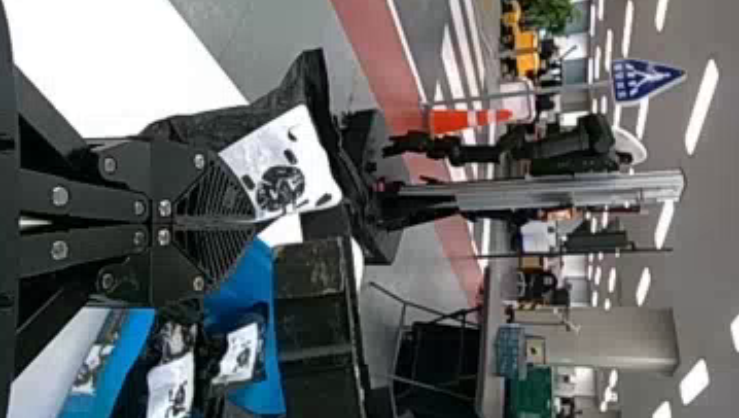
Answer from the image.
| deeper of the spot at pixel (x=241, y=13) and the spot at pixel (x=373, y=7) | spot at pixel (x=373, y=7) |
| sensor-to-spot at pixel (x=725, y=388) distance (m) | 3.94 |
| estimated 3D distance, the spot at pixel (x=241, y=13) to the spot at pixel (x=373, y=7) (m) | 1.51 |
